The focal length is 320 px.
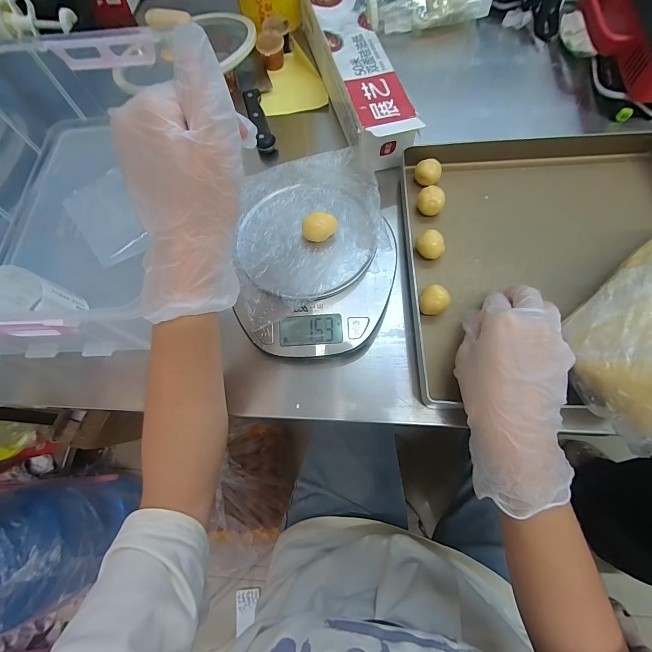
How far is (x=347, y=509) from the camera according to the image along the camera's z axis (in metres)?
0.469

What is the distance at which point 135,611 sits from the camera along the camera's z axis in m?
0.195

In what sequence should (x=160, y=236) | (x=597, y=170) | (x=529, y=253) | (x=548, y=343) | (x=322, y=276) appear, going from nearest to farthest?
(x=160, y=236) → (x=548, y=343) → (x=322, y=276) → (x=529, y=253) → (x=597, y=170)

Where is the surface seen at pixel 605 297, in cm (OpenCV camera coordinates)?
(21.9, -2.3, 25.2)

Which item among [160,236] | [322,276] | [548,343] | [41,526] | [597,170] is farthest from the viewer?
[41,526]

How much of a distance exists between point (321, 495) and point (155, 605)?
31.0 cm

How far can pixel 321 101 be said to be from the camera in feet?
1.444

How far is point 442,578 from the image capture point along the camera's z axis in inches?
14.01

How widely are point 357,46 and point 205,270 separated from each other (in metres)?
0.369

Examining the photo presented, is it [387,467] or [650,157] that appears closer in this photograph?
[650,157]

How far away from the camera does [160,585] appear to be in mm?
213

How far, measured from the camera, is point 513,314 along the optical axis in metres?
0.228

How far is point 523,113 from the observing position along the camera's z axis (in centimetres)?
41.0

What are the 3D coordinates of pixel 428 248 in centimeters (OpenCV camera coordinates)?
(10.1, -7.7, 32.0)

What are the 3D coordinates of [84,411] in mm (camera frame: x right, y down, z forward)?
(-583, 206, 781)

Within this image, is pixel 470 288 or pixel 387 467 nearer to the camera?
pixel 470 288

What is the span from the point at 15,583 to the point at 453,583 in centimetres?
79.1

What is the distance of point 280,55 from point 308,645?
0.643 metres

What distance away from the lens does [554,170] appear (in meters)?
0.366

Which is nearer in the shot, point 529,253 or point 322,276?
point 322,276

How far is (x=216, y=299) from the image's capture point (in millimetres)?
209

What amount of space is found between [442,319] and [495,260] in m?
0.088

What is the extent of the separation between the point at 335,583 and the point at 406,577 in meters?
0.086
